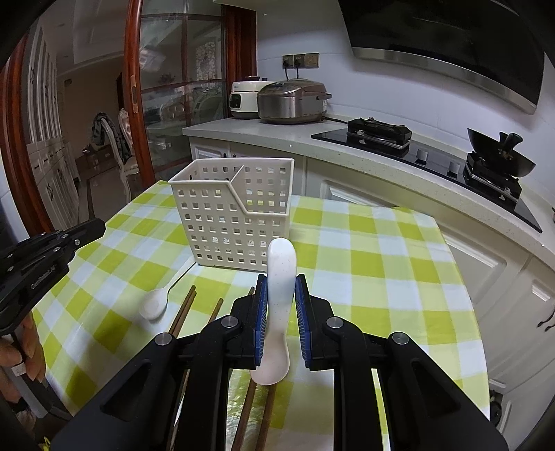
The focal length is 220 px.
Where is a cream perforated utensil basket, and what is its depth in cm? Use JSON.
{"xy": [234, 204], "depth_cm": 24.7}
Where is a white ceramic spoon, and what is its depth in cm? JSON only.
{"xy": [280, 273], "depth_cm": 11.8}
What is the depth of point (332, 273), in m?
0.314
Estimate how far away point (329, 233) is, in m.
0.392
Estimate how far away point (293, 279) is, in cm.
12.0
